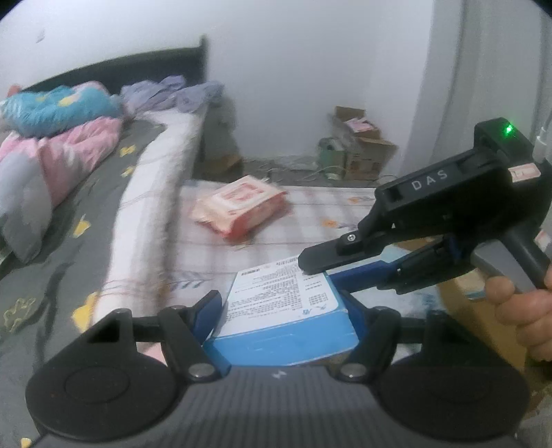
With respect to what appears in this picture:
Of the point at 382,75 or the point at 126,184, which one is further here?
the point at 382,75

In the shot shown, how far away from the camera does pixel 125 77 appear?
1.31 meters

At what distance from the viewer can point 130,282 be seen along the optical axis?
0.980 ft

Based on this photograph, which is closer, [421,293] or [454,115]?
[421,293]

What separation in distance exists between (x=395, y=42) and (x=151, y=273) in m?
1.96

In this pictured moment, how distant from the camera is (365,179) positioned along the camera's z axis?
1.80 m

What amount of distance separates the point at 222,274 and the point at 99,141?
0.70m

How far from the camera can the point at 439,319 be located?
8.2 centimetres

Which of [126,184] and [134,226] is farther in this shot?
[126,184]

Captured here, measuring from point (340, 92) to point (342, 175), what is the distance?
0.67 m

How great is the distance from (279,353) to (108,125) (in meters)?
1.03

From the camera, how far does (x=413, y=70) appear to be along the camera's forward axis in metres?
1.25

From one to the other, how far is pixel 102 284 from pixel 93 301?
0.112 ft

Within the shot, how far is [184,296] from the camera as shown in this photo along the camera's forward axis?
1.184ft

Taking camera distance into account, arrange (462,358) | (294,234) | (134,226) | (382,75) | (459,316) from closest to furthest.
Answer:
(462,358) → (459,316) → (134,226) → (294,234) → (382,75)

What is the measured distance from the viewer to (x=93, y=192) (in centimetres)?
51.3

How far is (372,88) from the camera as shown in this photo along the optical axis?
1677 mm

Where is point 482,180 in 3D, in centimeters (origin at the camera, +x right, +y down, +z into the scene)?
(10.4, -2.9, 10.4)

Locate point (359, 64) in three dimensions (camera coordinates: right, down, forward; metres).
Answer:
(0.574, -1.301, 1.597)

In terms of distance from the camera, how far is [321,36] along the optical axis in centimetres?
143.5

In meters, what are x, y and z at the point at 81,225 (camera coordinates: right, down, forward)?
(-0.411, -0.020, 0.407)

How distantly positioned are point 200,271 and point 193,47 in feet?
5.55

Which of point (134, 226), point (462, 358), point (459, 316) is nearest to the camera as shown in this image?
point (462, 358)
